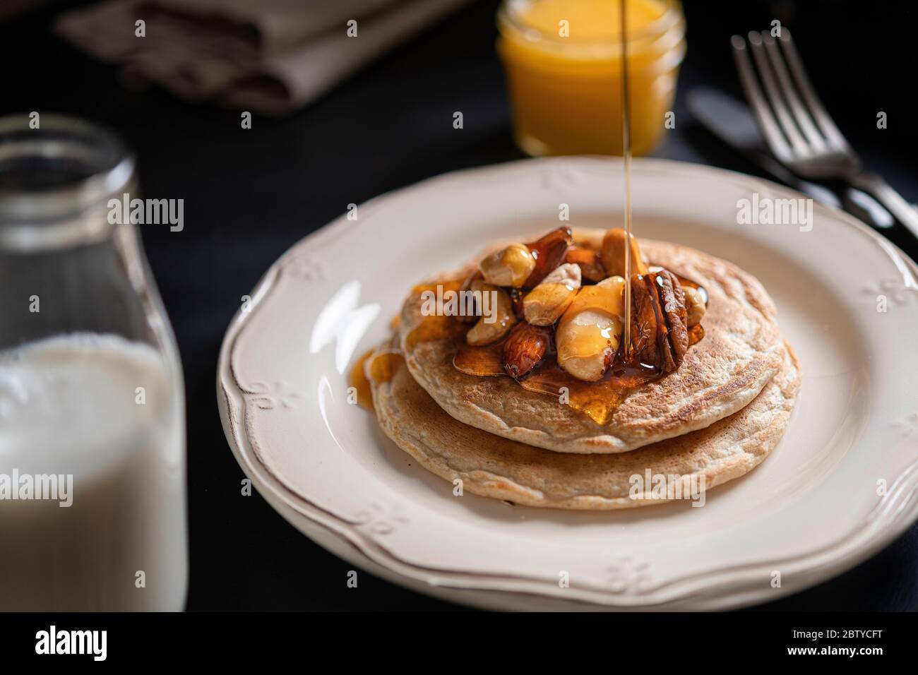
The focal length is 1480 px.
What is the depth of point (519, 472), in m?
0.416
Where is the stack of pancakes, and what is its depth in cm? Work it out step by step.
Location: (638, 433)
Endpoints: (395, 440), (799, 374)
Span in pixels = √((799 - 395)² + (440 - 374)²) = 409 px
Physical span ≈ 11.8 cm
Depth = focal length × physical span / span in pixels = 1480 × 11.8 / 409 = 42.7 cm
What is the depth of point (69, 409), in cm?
36.0
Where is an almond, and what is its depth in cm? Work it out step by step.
Location: (548, 254)
Endpoints: (526, 287), (565, 228)
Span in pixels = √((565 - 526)² + (287 - 228)²) = 71 px
Physical span ≈ 2.2 cm
Depth = focal length × physical span / span in pixels = 1480 × 2.2 / 71 = 45.9 cm
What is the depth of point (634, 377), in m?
0.429
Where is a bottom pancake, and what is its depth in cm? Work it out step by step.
Location: (581, 470)
Endpoints: (383, 430), (772, 448)
Span in pixels = √((772 - 383)² + (448 - 430)²) = 389 px
Physical span ≈ 11.1 cm
Depth = focal length × physical span / span in pixels = 1480 × 11.1 / 389 = 42.2 cm
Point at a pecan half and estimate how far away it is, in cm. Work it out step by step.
Location: (658, 320)
Endpoints: (655, 272), (664, 374)
Span in pixels = √((664 - 655)² + (374 - 272)²) = 102 px
Physical span ≈ 3.0 cm
Depth = focal length × physical span / span in pixels = 1480 × 3.0 / 102 = 43.5 cm
